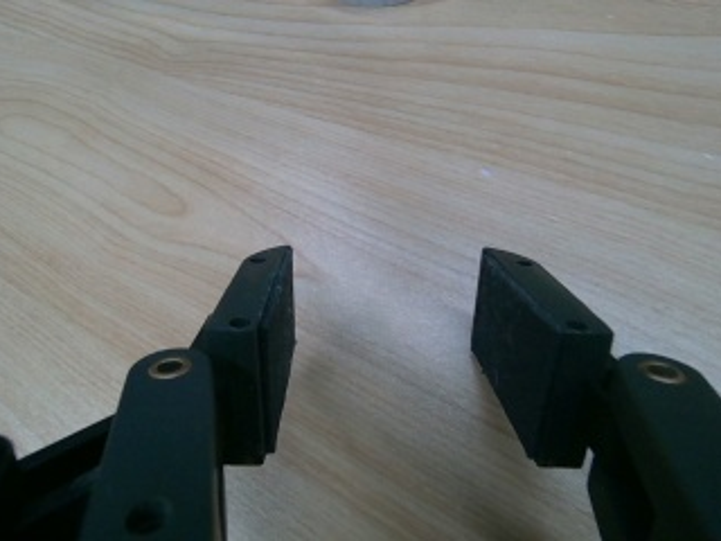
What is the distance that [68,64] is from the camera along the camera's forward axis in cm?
19.5

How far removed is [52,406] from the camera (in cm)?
11.6

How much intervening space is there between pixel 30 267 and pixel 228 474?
91mm

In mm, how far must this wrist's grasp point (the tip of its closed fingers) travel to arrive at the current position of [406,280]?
10

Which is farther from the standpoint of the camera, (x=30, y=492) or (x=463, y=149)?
(x=463, y=149)

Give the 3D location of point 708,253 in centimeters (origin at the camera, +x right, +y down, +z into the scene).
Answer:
(7.9, -0.4, 11.3)

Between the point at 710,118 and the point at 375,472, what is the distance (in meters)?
0.126

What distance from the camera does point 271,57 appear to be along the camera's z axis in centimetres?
17.6

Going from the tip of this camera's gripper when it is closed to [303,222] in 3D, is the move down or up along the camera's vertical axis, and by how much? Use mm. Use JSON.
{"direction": "up", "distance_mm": 20}

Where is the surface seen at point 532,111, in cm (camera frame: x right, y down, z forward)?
(5.0, -4.6, 14.3)

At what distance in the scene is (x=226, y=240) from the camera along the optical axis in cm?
13.5

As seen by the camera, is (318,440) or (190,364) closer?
(190,364)

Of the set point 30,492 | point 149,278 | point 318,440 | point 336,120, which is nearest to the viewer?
point 30,492

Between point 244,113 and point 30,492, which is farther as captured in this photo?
point 244,113

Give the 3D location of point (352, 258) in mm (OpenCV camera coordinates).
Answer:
(-2, -3, 126)

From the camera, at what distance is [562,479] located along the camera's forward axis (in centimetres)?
9.3

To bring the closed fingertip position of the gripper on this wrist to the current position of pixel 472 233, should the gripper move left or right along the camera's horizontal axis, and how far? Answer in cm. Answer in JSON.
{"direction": "right", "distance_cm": 2.3}

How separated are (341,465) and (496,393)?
0.035 meters

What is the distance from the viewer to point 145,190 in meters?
0.150

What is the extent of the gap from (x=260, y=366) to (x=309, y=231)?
65 millimetres

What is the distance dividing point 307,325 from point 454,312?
3.5cm

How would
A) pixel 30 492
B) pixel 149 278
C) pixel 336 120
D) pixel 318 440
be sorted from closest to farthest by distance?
pixel 30 492, pixel 318 440, pixel 149 278, pixel 336 120

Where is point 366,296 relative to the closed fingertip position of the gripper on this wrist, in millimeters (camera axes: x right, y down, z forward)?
(-4, 0, 7)

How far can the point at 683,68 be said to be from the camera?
14.3 cm

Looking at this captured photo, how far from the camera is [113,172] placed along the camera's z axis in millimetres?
157

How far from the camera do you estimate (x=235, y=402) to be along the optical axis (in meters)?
0.072

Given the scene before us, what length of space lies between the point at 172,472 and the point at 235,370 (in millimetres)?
22
